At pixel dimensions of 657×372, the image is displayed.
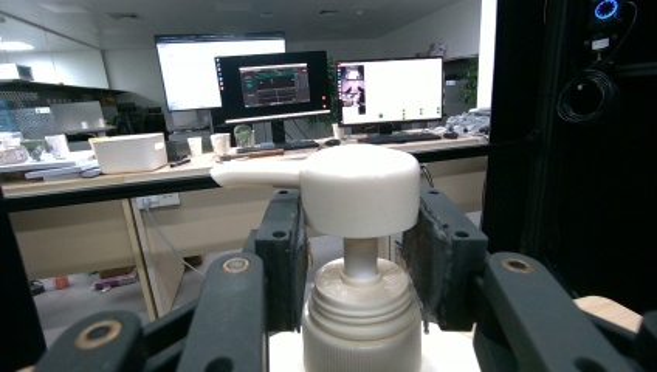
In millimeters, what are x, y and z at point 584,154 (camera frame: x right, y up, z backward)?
(912, 115, -1185)

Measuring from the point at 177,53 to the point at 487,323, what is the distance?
4.136m

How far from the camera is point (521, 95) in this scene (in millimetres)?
1228

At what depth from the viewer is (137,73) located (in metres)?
5.295

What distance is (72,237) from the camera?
56.23 inches

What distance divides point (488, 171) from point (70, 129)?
13.720 ft

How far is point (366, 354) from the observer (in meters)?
0.076

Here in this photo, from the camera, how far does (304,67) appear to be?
1792 mm

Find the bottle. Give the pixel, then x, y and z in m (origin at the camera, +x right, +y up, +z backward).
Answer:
[360,309], at (0.007, -0.028, -0.077)

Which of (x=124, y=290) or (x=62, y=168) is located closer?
(x=62, y=168)

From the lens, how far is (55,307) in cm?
181.4

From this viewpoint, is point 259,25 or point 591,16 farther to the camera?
point 259,25

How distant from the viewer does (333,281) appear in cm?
8.4

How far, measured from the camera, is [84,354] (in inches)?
1.95

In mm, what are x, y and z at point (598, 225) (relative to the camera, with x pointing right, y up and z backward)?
(965, -139, -1188)

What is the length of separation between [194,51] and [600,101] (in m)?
3.619

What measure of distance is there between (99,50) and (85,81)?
56.7 cm

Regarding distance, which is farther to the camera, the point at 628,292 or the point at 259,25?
the point at 259,25
